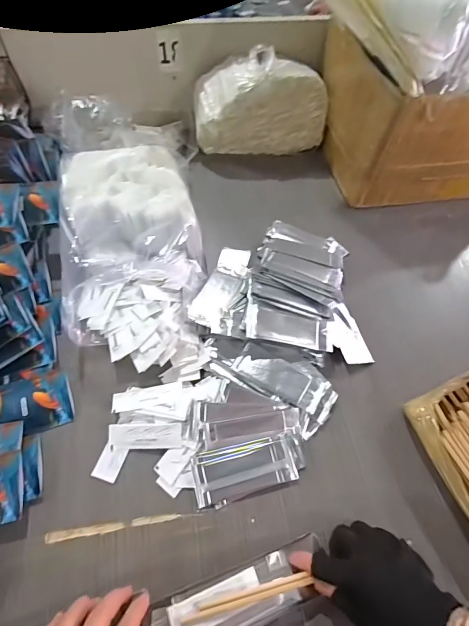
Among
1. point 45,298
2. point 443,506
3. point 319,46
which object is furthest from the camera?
point 319,46

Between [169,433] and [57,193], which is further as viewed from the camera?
[57,193]

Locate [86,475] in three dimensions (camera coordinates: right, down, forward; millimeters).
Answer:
(-179, 197, 429)

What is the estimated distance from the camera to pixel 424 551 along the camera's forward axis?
1.313 ft

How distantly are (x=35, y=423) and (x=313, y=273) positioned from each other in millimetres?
445

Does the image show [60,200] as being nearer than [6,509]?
No

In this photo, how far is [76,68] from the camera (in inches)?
26.13

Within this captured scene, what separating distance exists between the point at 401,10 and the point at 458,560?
74.5 cm

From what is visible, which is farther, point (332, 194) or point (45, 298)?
point (332, 194)

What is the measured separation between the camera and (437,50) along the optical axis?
495mm

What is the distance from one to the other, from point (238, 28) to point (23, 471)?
2.613 ft

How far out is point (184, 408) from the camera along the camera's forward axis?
45.0 cm

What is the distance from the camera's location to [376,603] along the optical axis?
340mm

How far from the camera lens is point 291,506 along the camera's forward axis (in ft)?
1.39

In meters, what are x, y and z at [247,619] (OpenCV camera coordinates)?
(0.013, 0.310, 0.357)

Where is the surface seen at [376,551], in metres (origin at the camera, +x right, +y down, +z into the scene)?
(0.147, 0.246, 0.367)

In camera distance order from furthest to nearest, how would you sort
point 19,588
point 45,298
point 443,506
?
point 45,298
point 443,506
point 19,588

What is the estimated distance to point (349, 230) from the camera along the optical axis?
65.8 centimetres

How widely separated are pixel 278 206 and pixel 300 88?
0.22m

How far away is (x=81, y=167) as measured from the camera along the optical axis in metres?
0.58

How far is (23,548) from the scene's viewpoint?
0.39m

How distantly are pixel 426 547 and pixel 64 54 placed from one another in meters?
0.94

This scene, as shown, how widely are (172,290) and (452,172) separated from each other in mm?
545
